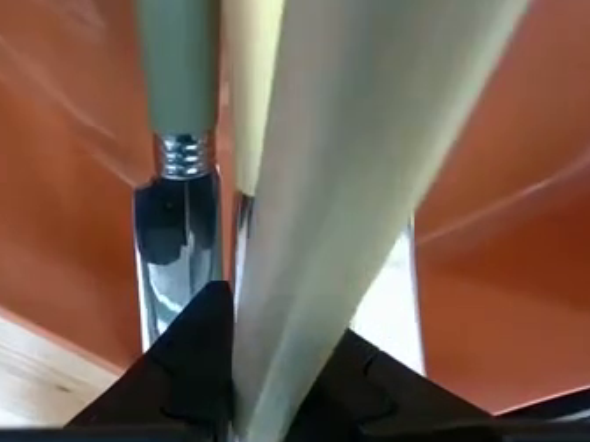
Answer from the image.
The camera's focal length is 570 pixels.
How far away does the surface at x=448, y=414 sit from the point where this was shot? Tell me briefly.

Close to 6.5cm.

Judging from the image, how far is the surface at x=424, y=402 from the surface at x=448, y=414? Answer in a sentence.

I'd say 0.3cm.

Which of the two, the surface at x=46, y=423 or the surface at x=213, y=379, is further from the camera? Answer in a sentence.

The surface at x=46, y=423 is farther.

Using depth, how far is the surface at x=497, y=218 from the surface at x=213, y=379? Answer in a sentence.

I get 12.4cm.

